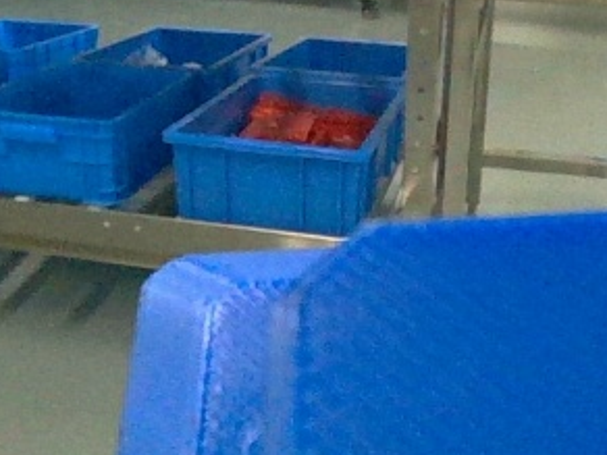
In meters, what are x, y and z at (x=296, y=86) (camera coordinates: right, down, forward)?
(-0.014, -0.312, 1.855)

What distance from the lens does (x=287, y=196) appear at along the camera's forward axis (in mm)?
1433

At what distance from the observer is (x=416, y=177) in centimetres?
145.6

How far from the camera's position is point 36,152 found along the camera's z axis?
1.56 m

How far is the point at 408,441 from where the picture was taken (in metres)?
0.06

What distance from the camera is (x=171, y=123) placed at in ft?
5.79

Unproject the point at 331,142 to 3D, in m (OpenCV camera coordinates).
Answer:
(0.059, -0.176, 1.729)

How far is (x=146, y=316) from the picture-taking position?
0.286ft

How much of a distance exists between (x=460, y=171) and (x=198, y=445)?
145.7 cm

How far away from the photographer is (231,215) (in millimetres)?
1478

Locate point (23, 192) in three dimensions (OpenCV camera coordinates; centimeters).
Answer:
(-51.3, -6.6, 159.8)

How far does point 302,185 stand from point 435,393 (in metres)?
1.36

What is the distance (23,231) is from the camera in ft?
5.17

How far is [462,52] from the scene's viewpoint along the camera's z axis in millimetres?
1375

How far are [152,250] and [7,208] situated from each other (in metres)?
0.28
